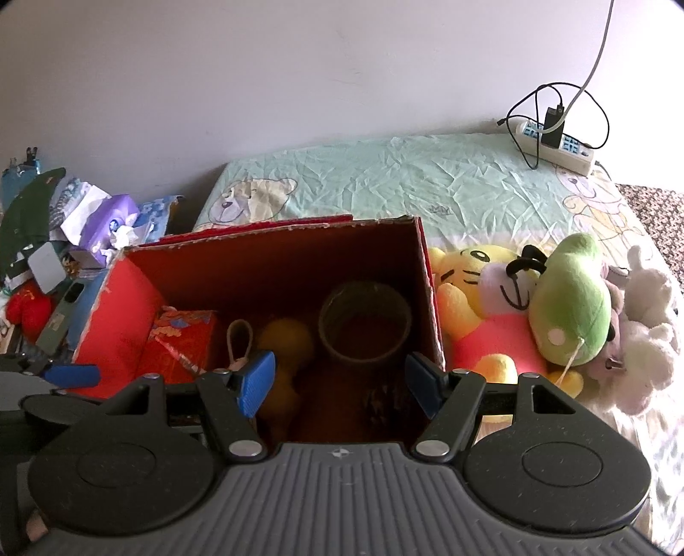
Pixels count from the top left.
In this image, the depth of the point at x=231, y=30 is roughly 373 mm.
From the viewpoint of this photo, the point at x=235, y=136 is 532 mm away.
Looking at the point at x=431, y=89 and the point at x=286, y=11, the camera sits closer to the point at x=286, y=11.
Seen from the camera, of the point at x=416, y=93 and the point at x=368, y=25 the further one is the point at x=416, y=93.
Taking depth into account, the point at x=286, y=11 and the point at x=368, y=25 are 136 mm apart.
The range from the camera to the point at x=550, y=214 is 380 mm.
